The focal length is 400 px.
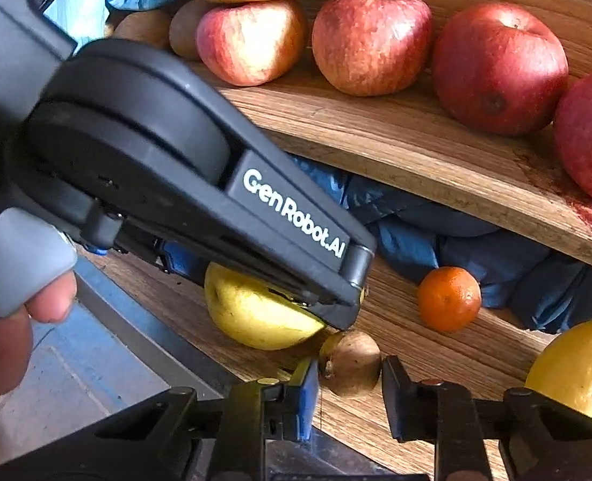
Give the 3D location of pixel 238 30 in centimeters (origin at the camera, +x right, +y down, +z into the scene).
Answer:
(-3.5, -11.7, 20.1)

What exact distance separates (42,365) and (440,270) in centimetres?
22.4

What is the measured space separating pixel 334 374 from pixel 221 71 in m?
0.180

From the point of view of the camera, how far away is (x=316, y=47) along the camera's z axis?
0.649ft

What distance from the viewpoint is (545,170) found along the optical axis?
0.497 feet

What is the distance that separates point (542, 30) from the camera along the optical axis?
0.145m

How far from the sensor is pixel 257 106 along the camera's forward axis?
0.218 meters

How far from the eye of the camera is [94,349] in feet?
0.642

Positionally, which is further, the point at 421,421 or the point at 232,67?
the point at 232,67

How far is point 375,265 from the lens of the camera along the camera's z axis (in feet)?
0.696

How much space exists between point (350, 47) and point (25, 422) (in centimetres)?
26.1

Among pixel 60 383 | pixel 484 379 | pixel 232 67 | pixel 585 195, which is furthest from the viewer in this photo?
pixel 232 67

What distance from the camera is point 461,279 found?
0.168 m

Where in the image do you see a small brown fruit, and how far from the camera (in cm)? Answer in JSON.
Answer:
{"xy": [351, 364], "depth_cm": 13.2}

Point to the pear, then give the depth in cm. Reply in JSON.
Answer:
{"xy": [254, 313], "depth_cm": 15.7}

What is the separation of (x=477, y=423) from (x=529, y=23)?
179 mm

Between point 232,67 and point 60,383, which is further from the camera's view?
point 232,67

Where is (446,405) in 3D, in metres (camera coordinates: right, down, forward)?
(0.032, 0.036, 0.078)

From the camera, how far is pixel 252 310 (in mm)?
157
